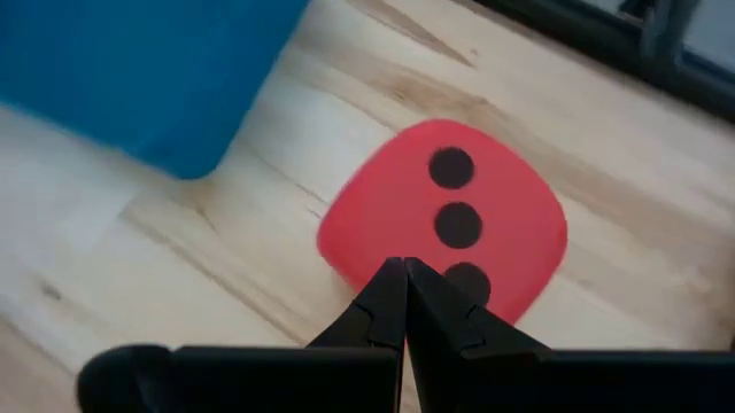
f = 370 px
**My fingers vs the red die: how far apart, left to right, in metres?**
Right: 0.017 metres

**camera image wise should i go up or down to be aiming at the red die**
Up

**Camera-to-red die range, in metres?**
Around 0.133 metres

